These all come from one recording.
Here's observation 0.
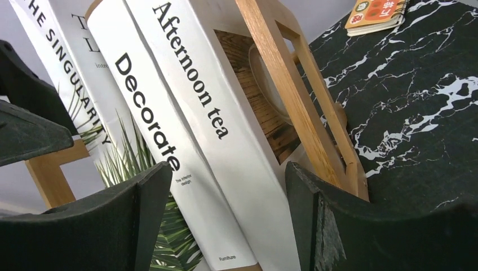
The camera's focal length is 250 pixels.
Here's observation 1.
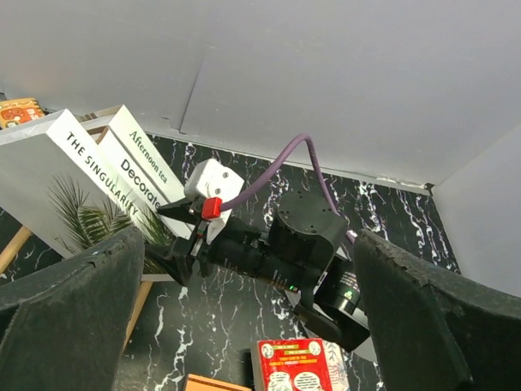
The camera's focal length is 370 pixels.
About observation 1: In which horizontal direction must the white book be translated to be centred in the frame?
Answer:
right
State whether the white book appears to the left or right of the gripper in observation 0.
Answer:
left
